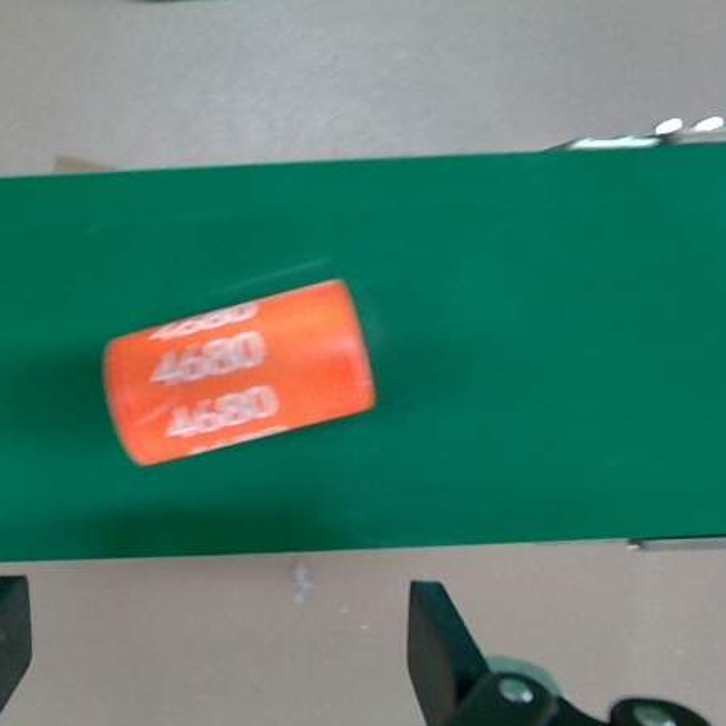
Up or down, going by the wrist camera, to point the end effector at the green tray located at 581,316?
A) up
B) down
A) up

I need the approach-axis distance from the fingertips to the green tray located at 581,316.
A) 80 millimeters
B) 43 millimeters
C) 24 millimeters
A) 80 millimeters

How much left-right adjustment before the fingers are lined up with the green tray located at 581,316?
A) 127 millimeters left
B) 127 millimeters right
B) 127 millimeters right

